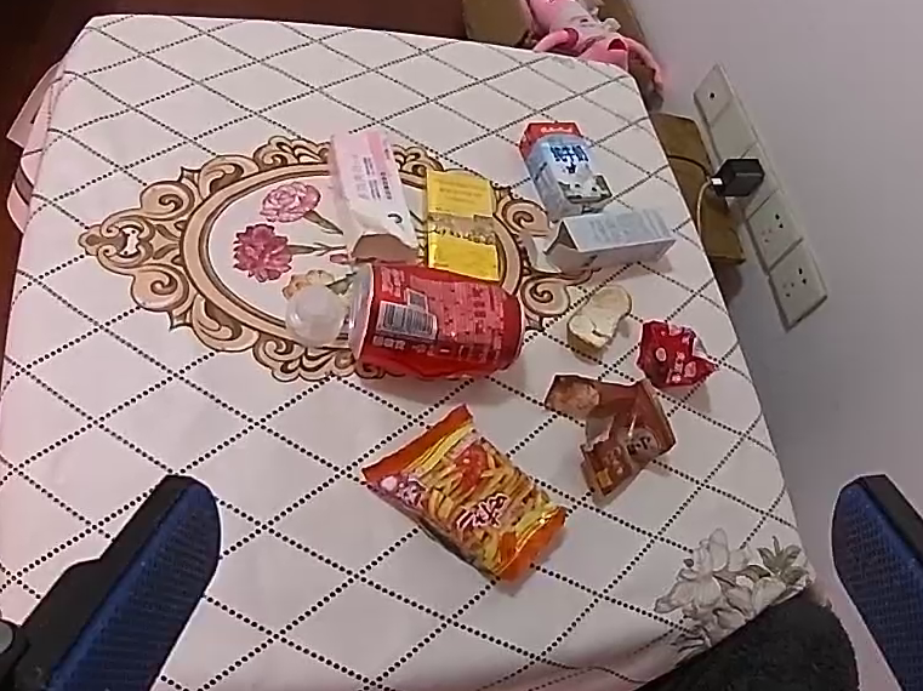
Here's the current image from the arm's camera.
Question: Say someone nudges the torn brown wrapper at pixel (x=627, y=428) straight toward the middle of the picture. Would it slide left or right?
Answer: Left.

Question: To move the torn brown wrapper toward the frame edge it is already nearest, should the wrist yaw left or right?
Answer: Left.

